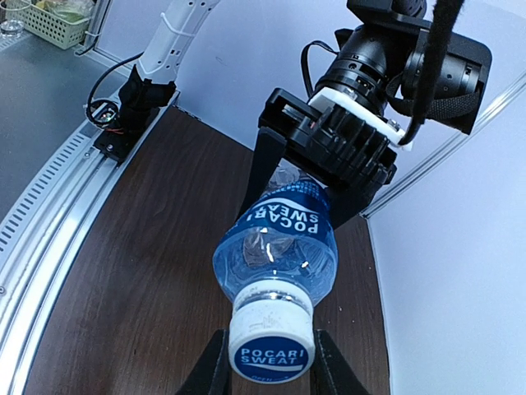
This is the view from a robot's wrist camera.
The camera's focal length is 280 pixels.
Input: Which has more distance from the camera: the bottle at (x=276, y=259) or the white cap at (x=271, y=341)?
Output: the bottle
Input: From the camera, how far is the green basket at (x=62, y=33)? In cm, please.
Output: 47.6 cm
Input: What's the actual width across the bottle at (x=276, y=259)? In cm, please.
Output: 5.6 cm
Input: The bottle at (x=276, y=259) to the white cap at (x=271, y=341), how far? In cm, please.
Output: 4.2 cm
